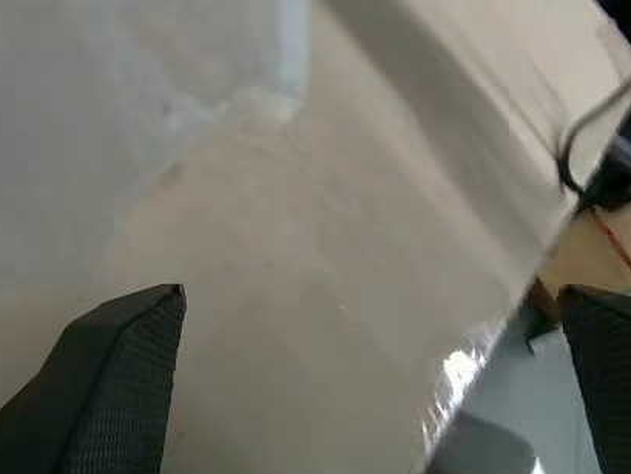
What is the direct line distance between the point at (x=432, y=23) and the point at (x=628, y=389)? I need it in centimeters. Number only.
27.6
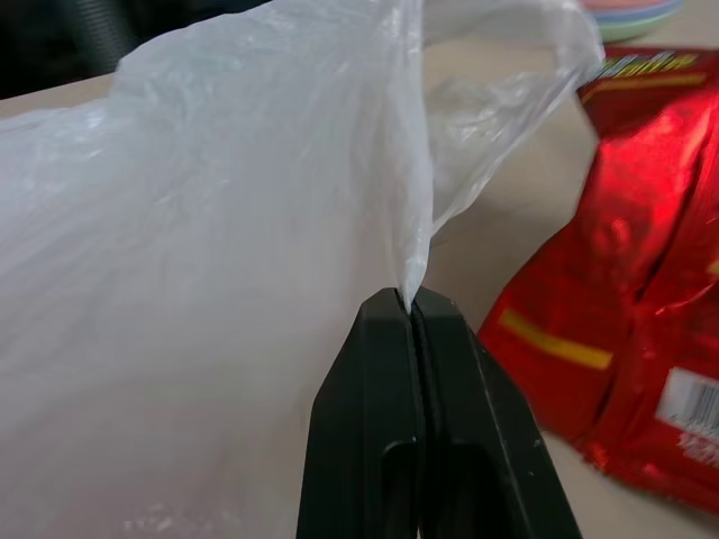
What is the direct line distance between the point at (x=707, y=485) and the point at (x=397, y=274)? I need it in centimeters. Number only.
12.5
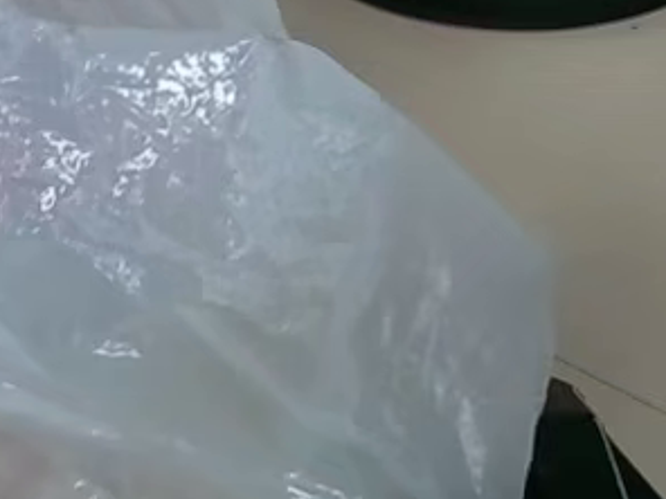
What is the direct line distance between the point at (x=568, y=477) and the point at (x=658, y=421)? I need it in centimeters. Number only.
11.6
